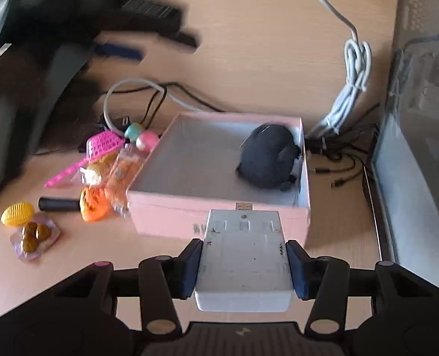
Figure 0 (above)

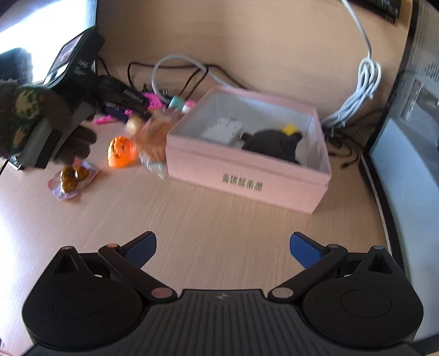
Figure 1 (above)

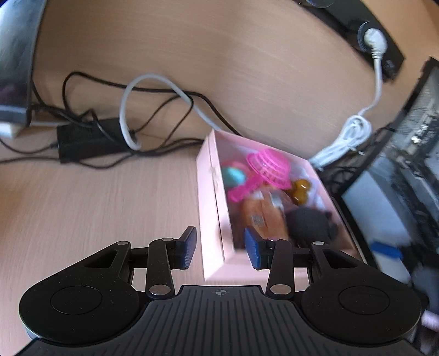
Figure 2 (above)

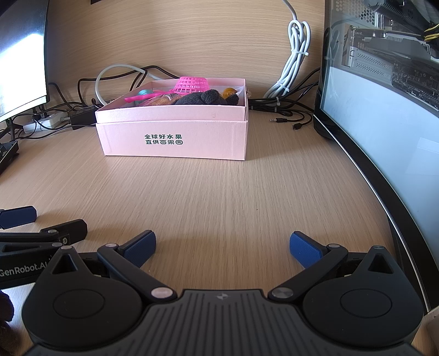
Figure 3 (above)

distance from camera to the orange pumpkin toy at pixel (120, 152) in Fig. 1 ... 28.0 cm
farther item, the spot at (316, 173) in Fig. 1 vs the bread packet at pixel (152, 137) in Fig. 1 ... the bread packet at pixel (152, 137) in Fig. 1
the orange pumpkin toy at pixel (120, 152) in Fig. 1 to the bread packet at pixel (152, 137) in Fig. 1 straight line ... 5.6 cm
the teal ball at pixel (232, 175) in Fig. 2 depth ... 24.6 cm
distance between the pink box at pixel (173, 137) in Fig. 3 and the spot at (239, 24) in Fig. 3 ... 28.8 cm
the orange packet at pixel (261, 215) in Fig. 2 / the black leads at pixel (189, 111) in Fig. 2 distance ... 18.5 cm
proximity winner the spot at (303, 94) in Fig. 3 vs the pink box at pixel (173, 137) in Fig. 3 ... the pink box at pixel (173, 137) in Fig. 3
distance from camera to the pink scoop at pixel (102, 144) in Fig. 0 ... 43.2 cm
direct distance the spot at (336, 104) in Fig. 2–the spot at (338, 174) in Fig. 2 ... 17.3 cm
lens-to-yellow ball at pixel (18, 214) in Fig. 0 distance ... 34.3 cm
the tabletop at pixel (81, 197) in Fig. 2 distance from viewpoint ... 20.2 cm
